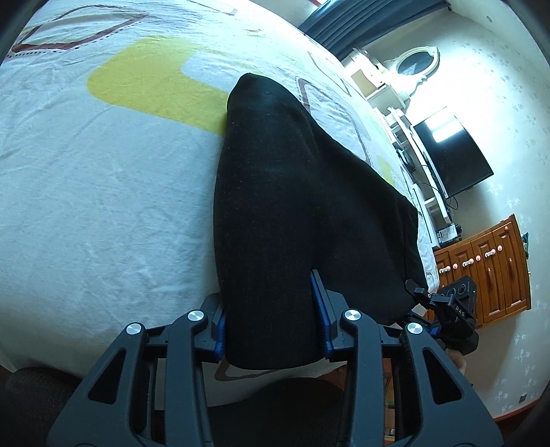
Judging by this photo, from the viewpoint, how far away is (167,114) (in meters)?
0.151

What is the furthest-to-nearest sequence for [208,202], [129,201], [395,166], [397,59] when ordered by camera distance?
[397,59]
[395,166]
[208,202]
[129,201]

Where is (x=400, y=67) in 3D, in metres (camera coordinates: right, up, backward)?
(1.681, 2.066, -1.868)

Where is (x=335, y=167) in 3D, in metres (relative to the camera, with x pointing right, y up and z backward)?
(0.060, 0.054, -0.200)

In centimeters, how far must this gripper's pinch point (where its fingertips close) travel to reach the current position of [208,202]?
7.2

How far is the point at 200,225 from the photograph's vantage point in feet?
0.459

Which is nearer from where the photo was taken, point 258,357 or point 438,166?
point 258,357

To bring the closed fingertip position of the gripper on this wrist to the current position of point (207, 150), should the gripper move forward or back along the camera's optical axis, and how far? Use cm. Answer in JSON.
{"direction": "forward", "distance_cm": 3.6}

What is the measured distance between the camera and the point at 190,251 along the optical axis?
128 mm

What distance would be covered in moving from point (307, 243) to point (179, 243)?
0.259 ft

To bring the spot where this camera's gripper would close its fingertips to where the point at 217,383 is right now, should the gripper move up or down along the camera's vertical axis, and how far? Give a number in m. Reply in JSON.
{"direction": "down", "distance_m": 0.099}

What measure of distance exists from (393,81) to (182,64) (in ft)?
9.287

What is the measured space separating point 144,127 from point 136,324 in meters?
0.144

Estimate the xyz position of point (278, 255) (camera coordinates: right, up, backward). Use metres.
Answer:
(0.002, -0.016, -0.101)

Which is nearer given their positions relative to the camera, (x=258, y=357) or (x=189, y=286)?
(x=258, y=357)

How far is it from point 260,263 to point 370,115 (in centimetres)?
97.0

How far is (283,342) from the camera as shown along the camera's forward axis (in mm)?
81

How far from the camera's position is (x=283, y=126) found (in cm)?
15.5

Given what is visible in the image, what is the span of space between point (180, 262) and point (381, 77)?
2599mm

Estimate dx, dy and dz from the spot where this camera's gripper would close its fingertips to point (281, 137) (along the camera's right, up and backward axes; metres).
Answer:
(0.005, 0.097, -0.015)

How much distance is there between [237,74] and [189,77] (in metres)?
0.088

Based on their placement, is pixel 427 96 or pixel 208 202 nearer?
pixel 208 202

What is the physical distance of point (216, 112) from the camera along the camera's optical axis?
0.625 ft

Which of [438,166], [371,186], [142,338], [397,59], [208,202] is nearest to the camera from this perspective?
[142,338]

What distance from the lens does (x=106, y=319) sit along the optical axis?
78 millimetres

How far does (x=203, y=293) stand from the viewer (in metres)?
0.123

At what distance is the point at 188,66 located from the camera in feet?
0.622
